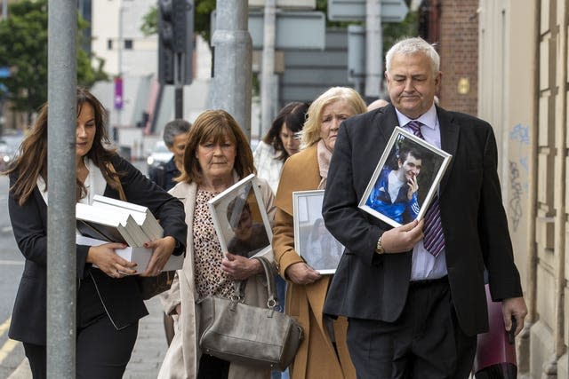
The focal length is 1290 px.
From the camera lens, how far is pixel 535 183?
9.18 metres

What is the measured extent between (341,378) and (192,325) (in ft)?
2.58

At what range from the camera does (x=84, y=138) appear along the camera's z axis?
526 cm

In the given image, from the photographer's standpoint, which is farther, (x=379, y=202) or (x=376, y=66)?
(x=376, y=66)

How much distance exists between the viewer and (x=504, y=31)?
12.0 m

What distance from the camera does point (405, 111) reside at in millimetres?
4902

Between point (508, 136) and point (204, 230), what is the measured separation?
5.06 metres

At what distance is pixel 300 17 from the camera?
528 inches

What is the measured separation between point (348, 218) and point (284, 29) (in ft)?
28.8

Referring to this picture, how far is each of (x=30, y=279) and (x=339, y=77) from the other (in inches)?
512

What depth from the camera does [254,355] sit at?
600cm

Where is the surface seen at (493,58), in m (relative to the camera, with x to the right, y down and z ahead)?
(2.10, -1.32, 12.92)

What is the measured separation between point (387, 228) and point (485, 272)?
4.42ft

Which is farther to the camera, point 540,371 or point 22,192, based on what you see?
point 540,371

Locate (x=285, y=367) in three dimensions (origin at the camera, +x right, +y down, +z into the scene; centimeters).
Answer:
(1, 85, 613)

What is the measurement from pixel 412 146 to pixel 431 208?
25 cm

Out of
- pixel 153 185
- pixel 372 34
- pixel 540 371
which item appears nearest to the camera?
pixel 153 185

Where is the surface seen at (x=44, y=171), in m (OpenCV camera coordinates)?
(-0.97, -0.07, 5.21)

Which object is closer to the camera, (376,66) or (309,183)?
(309,183)

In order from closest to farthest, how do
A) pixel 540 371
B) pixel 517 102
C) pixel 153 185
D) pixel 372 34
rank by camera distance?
pixel 153 185 → pixel 540 371 → pixel 517 102 → pixel 372 34

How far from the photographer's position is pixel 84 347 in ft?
16.8

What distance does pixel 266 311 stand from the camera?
238 inches

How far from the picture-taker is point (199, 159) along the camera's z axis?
6.31 metres
